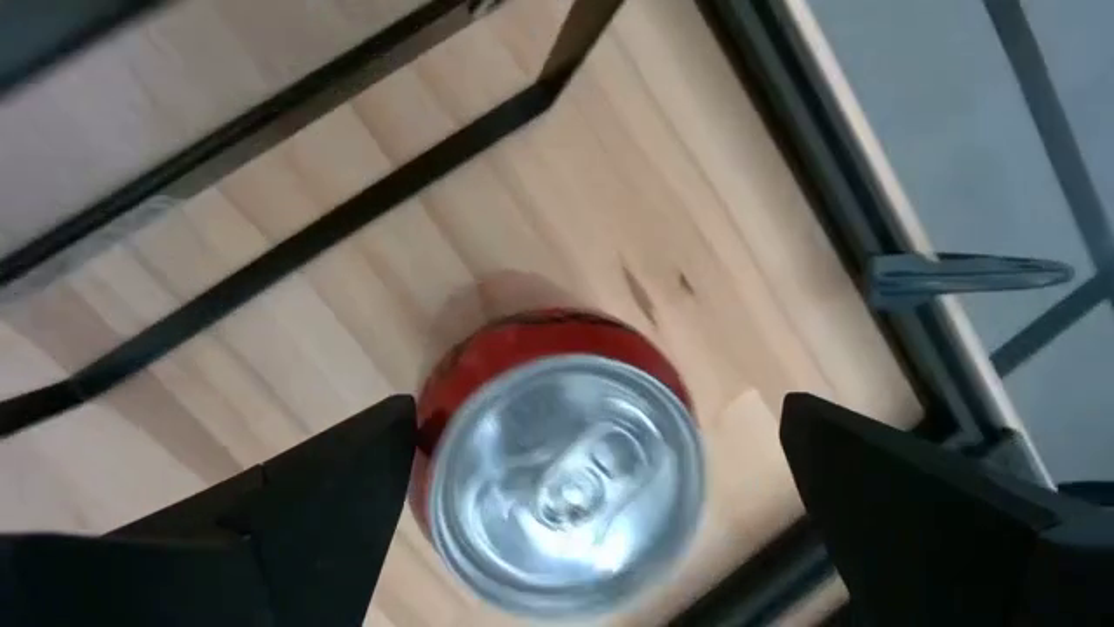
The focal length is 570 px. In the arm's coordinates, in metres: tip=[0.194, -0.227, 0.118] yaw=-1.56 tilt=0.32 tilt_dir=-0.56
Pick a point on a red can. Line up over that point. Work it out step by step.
Red can: pixel (566, 471)
Going straight down, the gripper lands at: (608, 413)
Gap right in the picture: about -0.008 m
Gap up in the picture: about -0.012 m
Picture right, in the arm's axes = (cos(yaw), sin(yaw)) = (cos(-1.56), sin(-1.56)) = (0.011, -1.000)
Picture up, in the arm's axes = (-sin(yaw), cos(yaw)) = (1.000, 0.011)
Move = gap right * picture right + gap up * picture up = -0.008 * (0.011, -1.000) + (-0.012) * (1.000, 0.011) = (-0.012, 0.008) m
Goal = tip + move = (0.194, -0.227) + (-0.012, 0.008) = (0.182, -0.219) m
Distance to move = sqrt((-0.012)^2 + 0.008^2) = 0.014 m
Lined up before moving (within 0.02 m)? 0.014 < 0.02, so yes
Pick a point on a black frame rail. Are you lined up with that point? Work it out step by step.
Black frame rail: pixel (818, 105)
Going straight down, the gripper lands at: (608, 413)
Gap right in the picture: about 0.111 m
Gap up in the picture: about 0.090 m
Picture right, in the arm's axes = (cos(yaw), sin(yaw)) = (cos(-1.56), sin(-1.56)) = (0.011, -1.000)
Picture up, in the arm's axes = (-sin(yaw), cos(yaw)) = (1.000, 0.011)
Move = gap right * picture right + gap up * picture up = 0.111 * (0.011, -1.000) + 0.090 * (1.000, 0.011) = (0.091, -0.110) m
Goal = tip + move = (0.194, -0.227) + (0.091, -0.110) = (0.285, -0.337) m
Distance to move = sqrt(0.091^2 + (-0.110)^2) = 0.143 m
Lined up (within 0.02 m)? 0.143 >= 0.02, so no
